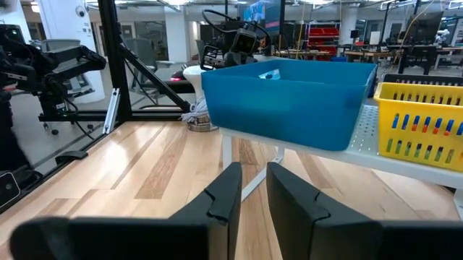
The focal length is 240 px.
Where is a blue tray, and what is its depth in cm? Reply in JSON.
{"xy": [299, 108], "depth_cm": 23.5}
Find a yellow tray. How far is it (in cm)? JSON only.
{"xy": [420, 118], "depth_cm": 19.3}
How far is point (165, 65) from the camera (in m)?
3.669
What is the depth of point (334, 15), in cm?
423.0
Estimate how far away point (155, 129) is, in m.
0.692
